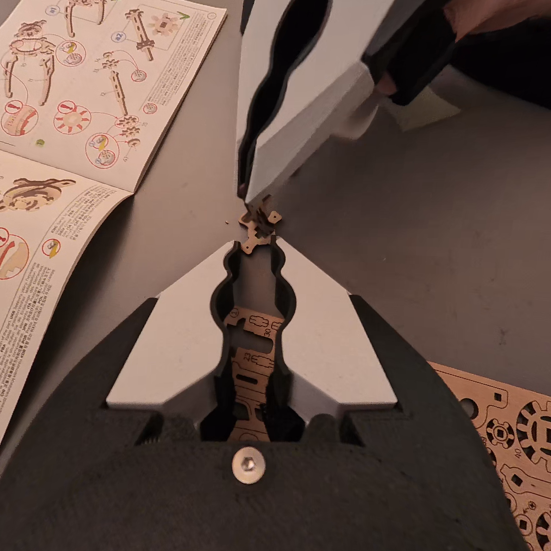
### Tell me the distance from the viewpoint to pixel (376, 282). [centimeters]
15.7 cm

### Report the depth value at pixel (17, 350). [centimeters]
12.4 cm

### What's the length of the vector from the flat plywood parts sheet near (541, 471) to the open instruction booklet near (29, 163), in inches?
11.9 in

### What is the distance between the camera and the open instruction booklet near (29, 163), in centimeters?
15.2 cm

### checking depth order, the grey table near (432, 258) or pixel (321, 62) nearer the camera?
Pixel (321, 62)

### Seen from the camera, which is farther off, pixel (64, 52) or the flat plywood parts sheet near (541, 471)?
Pixel (64, 52)

